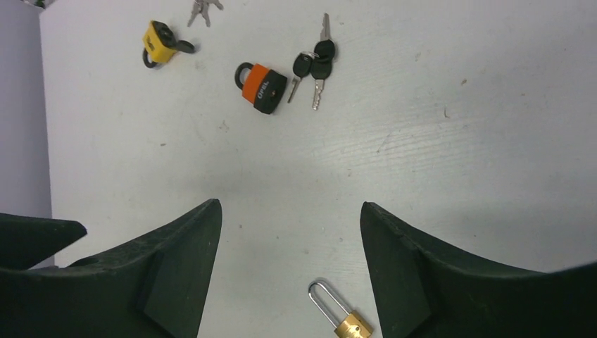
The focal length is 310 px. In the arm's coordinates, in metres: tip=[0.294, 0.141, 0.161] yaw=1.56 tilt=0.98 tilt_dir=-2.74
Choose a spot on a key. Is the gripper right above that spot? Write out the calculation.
Key: at (301, 68)
Spot straight below the gripper: (381, 187)
Offset right in the image ≈ -0.084 m
Offset up in the image ≈ 0.124 m
Image right, in the arm's axes = (cos(yaw), sin(yaw)) = (cos(1.56), sin(1.56)) = (0.011, 1.000)
Image up, in the arm's axes = (-sin(yaw), cos(yaw)) = (-1.000, 0.011)
Move = offset right × image right + offset up × image up = -0.084 × (0.011, 1.000) + 0.124 × (-1.000, 0.011) = (-0.125, -0.083) m
New position = tip + move = (0.294, 0.141) + (-0.125, -0.083) = (0.169, 0.058) m
Length of the move = √((-0.125)² + (-0.083)²) = 0.150 m
Lined up (within 0.02 m)? 0.150 ≥ 0.02, so no
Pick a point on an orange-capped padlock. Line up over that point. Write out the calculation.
Orange-capped padlock: at (264, 86)
Spot straight below the gripper: (381, 187)
Offset right in the image ≈ -0.119 m
Offset up in the image ≈ 0.106 m
Image right, in the arm's axes = (cos(yaw), sin(yaw)) = (cos(1.56), sin(1.56)) = (0.011, 1.000)
Image up, in the arm's axes = (-sin(yaw), cos(yaw)) = (-1.000, 0.011)
Move = offset right × image right + offset up × image up = -0.119 × (0.011, 1.000) + 0.106 × (-1.000, 0.011) = (-0.107, -0.118) m
New position = tip + move = (0.294, 0.141) + (-0.107, -0.118) = (0.187, 0.023) m
Length of the move = √((-0.107)² + (-0.118)²) = 0.159 m
Already lined up (within 0.02 m)? 0.159 ≥ 0.02, so no
